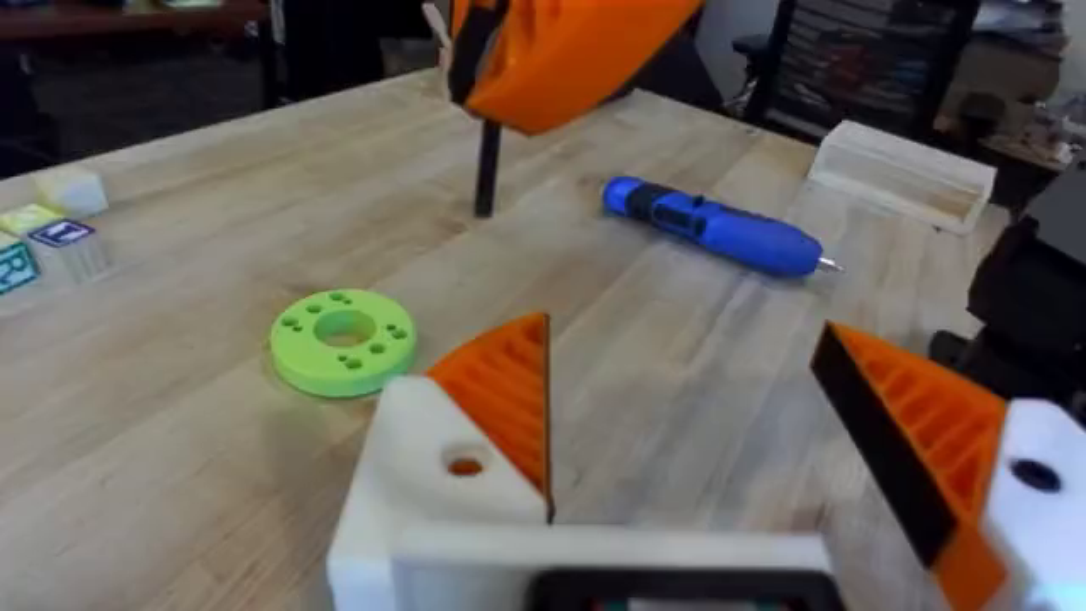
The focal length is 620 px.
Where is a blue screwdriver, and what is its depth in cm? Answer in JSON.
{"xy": [713, 224], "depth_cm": 55.6}
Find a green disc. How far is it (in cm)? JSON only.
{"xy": [345, 340], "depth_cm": 40.1}
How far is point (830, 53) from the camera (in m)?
1.498
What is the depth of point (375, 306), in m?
0.406
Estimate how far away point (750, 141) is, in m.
0.835
